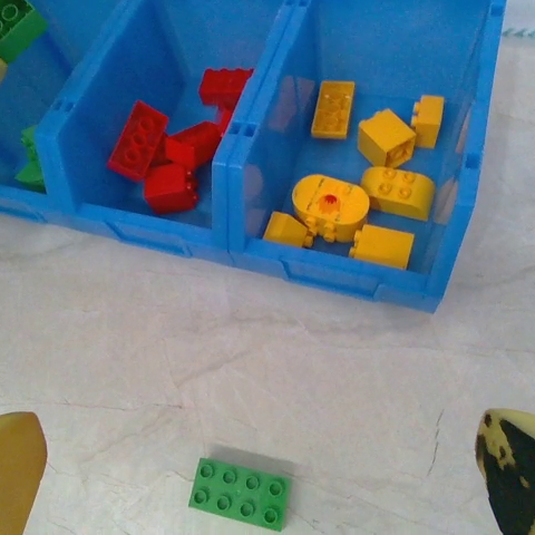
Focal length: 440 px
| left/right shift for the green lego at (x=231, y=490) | left 1.6 centimeters |
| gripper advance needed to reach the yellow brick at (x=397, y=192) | 28.5 centimeters |
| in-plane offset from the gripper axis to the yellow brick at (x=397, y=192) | right 11.7 centimeters, then down 3.0 centimeters |
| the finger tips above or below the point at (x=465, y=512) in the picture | above |
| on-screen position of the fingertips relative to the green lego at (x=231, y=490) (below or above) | above |
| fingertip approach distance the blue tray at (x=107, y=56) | 33.8 centimeters |
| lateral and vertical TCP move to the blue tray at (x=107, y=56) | left 12.5 centimeters, then up 7.2 centimeters |
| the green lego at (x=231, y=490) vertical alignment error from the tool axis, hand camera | down 18.8 centimeters |
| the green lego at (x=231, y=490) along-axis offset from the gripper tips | 12.7 centimeters |
